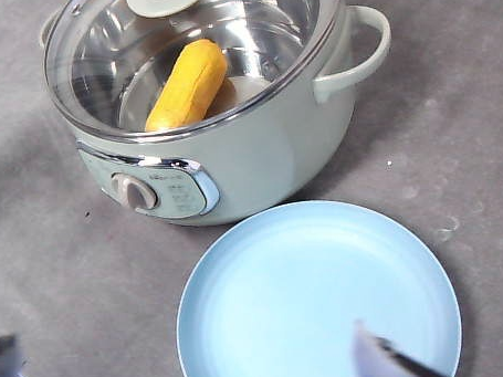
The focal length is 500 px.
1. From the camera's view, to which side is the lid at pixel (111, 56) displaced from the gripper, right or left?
left
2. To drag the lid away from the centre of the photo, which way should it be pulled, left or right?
left
